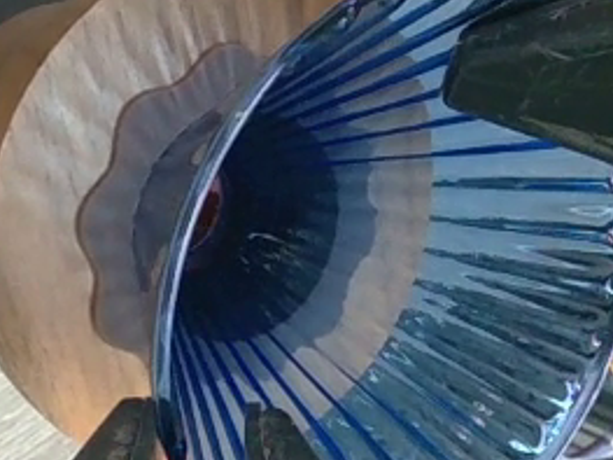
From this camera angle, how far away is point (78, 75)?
161mm

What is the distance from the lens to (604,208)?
0.579 ft

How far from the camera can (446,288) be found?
19.0 centimetres

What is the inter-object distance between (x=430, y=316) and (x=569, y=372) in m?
0.027

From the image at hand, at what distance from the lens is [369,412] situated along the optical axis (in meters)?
0.183

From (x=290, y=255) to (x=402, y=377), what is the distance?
0.107 feet

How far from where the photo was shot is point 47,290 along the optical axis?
165 millimetres

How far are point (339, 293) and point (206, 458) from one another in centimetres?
5.6

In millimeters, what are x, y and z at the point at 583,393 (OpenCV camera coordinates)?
(47, 28, 176)

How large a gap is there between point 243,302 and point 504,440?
0.054 metres

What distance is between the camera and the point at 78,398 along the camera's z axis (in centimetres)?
17.2

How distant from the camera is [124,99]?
0.548 ft

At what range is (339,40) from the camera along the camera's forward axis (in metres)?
0.148

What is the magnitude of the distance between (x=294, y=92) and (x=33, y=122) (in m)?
0.044

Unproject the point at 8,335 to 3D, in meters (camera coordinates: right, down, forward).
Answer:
(-0.050, 0.017, 0.163)

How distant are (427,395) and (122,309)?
2.27 inches

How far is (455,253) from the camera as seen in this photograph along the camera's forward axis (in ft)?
0.623

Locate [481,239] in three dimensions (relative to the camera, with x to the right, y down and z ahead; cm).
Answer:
(3.1, 0.2, 18.7)
